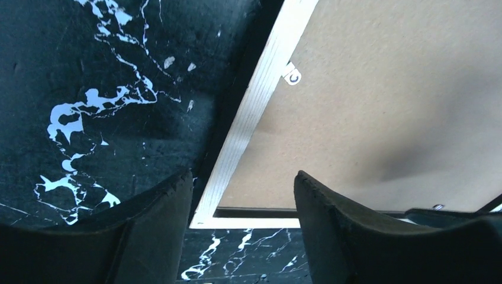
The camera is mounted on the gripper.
The brown backing board at (386, 122): nearer than 2.1 inches to the end effector's fingertips? True or false? -> False.
